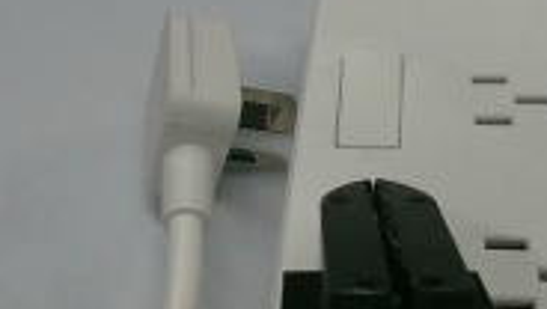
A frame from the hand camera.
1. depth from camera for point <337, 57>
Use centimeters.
Approximately 15.6 cm.
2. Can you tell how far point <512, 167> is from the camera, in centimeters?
About 12.8 cm from the camera.
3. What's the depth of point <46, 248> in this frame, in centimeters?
It's roughly 16.2 cm from the lens.
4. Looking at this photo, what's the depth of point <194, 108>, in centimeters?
14.1 cm.
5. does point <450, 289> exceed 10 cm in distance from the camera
no
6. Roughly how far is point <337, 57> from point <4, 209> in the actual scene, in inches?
It's about 3.7 in.
